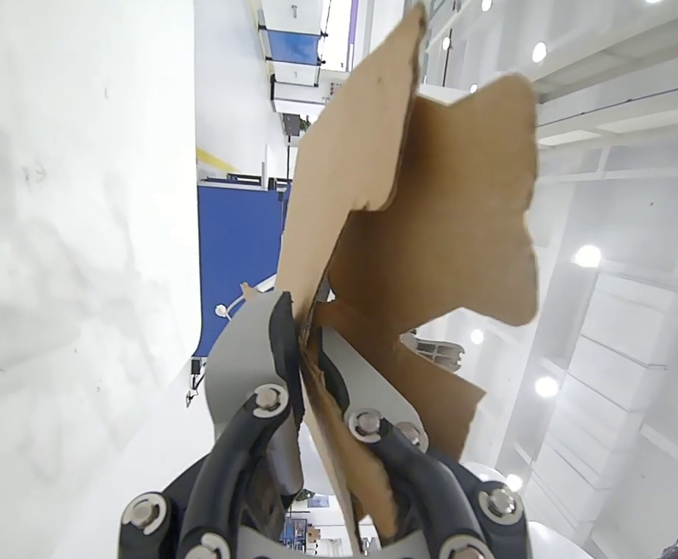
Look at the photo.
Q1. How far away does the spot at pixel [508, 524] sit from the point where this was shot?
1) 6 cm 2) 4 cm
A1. 1

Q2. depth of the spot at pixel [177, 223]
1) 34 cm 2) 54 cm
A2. 2

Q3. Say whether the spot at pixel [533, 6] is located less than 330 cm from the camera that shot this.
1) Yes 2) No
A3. 2

